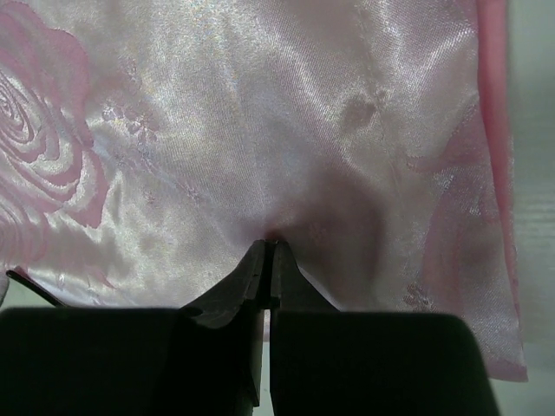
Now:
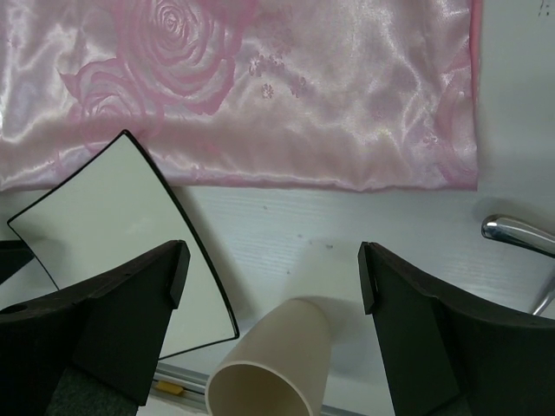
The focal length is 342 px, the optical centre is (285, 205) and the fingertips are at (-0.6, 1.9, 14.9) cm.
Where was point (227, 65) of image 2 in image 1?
[91, 160]
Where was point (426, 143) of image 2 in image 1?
[411, 305]
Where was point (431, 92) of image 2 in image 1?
[408, 208]
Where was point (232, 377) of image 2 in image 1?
out of view
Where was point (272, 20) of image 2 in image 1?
[115, 89]
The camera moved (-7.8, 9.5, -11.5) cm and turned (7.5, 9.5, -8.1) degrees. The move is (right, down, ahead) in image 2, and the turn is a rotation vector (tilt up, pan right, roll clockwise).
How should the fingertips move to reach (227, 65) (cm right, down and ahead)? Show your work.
In image 1: (91, 160)
Lens distortion: small
Without the rotation = (91, 160) rotated by (-7.5, -9.5, 8.1) degrees = (18, 169)
Parallax in x = 18 - 227 = -209 px
Pixels from centre = 18 - 285 = -267 px
Depth = (focal length × move right - pixels from centre × move ahead) / parallax = (342 × (-7.8) - (-267) × (-11.5)) / (-209) = (-2667.6 - 3070.5) / (-209) = -5738.1 / (-209) = 27.5 cm
Right of the camera = (x - centre x) × depth / focal length = (227 - 285) × 27.5 / 342 = -4.7 cm
Down from the camera = (y - centre y) × depth / focal length = (65 - 205) × 27.5 / 342 = -11.3 cm
From the fingertips = (right, down, depth) - fingertips = (-4.7, -11.3, 27.5) - (-0.6, 1.9, 14.9) = (-4.1, -13.2, 12.6) cm
Would the fingertips close on that exact spot? no
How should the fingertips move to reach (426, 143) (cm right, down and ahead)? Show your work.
In image 1: (411, 305)
Lens distortion: small
Without the rotation = (411, 305) rotated by (-7.5, -9.5, 8.1) degrees = (336, 363)
Parallax in y = 363 - 143 = 220 px
Pixels from centre = 363 - 205 = 158 px
Depth = (focal length × move down - pixels from centre × move ahead) / parallax = (342 × 9.5 - 158 × (-11.5)) / 220 = (3249 - (-1817)) / 220 = 5066 / 220 = 23.0 cm
Right of the camera = (x - centre x) × depth / focal length = (426 - 285) × 23.0 / 342 = 9.5 cm
Down from the camera = (y - centre y) × depth / focal length = (143 - 205) × 23.0 / 342 = -4.2 cm
From the fingertips = (right, down, depth) - fingertips = (9.5, -4.2, 23.0) - (-0.6, 1.9, 14.9) = (10.1, -6.1, 8.1) cm
Would the fingertips close on that exact spot? no
